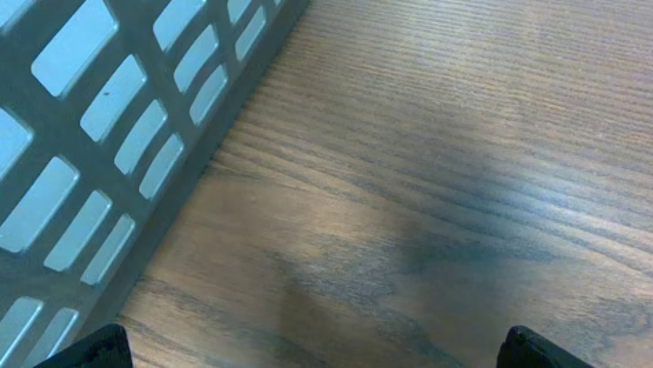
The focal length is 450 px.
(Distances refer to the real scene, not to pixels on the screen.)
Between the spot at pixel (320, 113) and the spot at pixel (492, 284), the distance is 0.115 metres.
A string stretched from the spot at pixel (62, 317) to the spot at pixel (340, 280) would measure 0.110 metres.
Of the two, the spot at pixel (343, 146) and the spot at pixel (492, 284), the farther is the spot at pixel (343, 146).
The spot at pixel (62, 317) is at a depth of 0.163 metres.
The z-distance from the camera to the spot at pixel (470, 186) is 0.208 metres.
